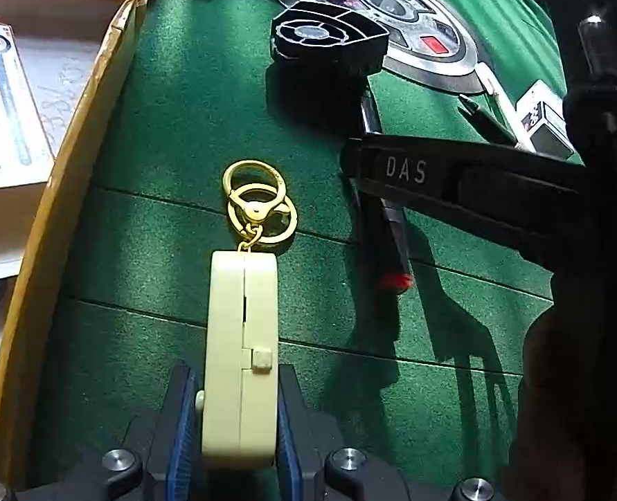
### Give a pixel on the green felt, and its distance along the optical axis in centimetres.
183,104, 19.5 cm

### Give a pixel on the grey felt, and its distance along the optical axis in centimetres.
I can't find the grey felt in this picture.

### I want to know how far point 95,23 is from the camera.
I'd estimate 18.8 cm.

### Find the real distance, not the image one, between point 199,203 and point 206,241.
They're about 1.8 cm apart.

